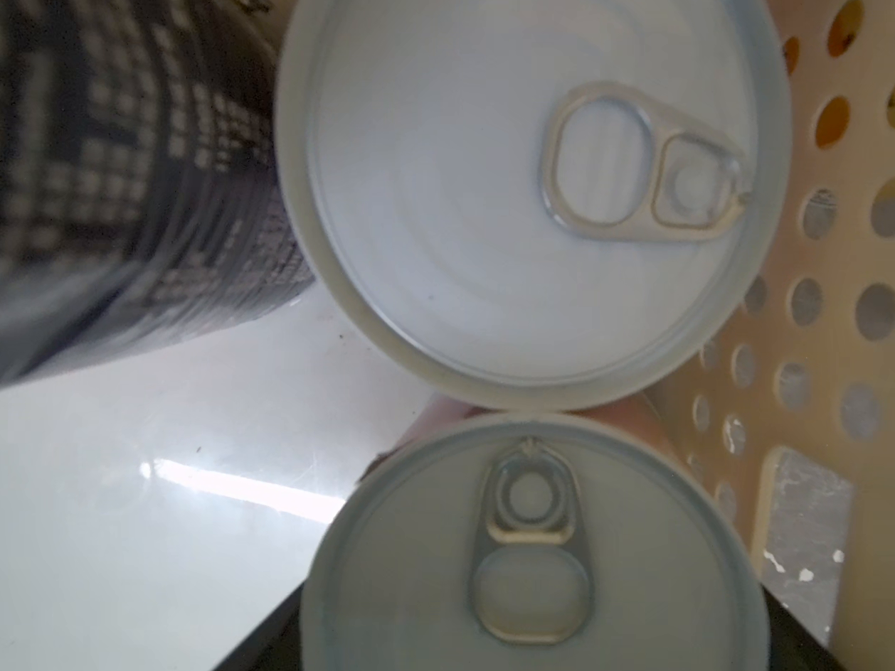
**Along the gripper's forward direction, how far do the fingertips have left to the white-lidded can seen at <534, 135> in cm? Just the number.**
1.4

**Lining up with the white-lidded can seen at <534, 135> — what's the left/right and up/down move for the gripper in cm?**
right by 0.1, then up by 7.9

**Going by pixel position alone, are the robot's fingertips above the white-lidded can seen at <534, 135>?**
no

